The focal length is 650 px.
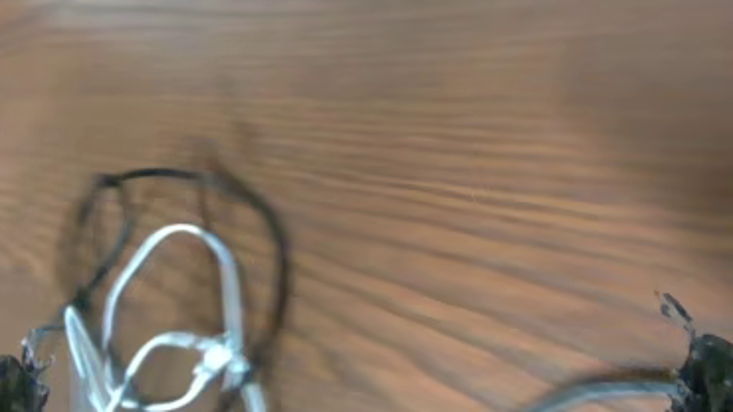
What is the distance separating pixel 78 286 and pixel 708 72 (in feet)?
1.211

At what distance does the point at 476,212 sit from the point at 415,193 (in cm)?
3.2

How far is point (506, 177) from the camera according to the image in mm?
262

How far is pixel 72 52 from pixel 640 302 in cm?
49.4

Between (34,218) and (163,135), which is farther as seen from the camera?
(34,218)

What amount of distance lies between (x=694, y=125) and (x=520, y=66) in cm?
7.6

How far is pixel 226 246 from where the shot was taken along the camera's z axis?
0.342m

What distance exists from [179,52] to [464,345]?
0.297m

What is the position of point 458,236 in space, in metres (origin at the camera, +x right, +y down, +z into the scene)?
(0.037, 0.012, 0.266)

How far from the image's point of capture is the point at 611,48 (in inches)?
10.05

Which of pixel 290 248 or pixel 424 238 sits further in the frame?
pixel 290 248

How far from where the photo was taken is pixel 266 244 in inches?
12.83

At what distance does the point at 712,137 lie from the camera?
0.223m

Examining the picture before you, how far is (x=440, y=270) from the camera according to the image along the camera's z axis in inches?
10.44

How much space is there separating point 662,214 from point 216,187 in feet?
0.763

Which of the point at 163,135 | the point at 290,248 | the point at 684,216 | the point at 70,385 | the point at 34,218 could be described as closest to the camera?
the point at 684,216

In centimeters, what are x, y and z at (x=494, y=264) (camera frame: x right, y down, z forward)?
(4.9, 2.2, 25.3)

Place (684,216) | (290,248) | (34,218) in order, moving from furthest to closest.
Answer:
(34,218) > (290,248) > (684,216)

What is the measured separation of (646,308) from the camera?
21.8 centimetres

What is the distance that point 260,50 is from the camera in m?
0.382

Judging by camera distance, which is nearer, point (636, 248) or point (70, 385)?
point (636, 248)

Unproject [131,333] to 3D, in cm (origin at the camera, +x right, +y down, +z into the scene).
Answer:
(-13.4, 7.2, 36.3)

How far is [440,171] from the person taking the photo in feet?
0.922
